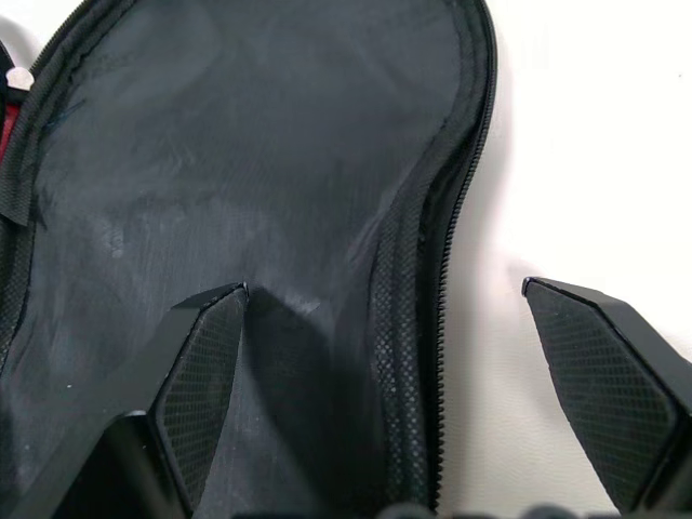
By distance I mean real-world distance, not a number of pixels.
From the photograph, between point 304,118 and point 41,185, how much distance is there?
0.300 feet

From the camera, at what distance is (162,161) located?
5.22 inches

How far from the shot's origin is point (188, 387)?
0.225 ft

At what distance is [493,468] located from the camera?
9.8cm

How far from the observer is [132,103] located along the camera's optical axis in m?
0.152

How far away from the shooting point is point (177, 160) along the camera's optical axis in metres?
0.131

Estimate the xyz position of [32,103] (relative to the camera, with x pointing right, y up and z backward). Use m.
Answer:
(-0.115, 0.058, -0.157)

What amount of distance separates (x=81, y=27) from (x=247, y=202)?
0.126 metres

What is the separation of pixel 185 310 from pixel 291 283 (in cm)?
3.2

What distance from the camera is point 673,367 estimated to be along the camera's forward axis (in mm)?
63

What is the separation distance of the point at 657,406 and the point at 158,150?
14.0cm

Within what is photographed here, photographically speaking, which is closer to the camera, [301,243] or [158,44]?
[301,243]

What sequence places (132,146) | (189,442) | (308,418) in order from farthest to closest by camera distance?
(132,146) > (308,418) > (189,442)

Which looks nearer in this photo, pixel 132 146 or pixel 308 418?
pixel 308 418

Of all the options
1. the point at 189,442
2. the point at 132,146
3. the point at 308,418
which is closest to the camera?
the point at 189,442

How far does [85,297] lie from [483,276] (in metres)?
0.112

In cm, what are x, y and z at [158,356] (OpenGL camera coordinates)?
(-2.9, -1.5, -6.8)

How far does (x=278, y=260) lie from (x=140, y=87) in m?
0.099

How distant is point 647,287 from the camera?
0.112 meters

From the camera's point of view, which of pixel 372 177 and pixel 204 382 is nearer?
pixel 204 382

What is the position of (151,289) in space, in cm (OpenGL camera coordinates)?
(-5.1, -0.8, -11.5)

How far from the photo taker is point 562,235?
121mm

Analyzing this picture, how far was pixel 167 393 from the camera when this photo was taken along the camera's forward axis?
2.45 inches
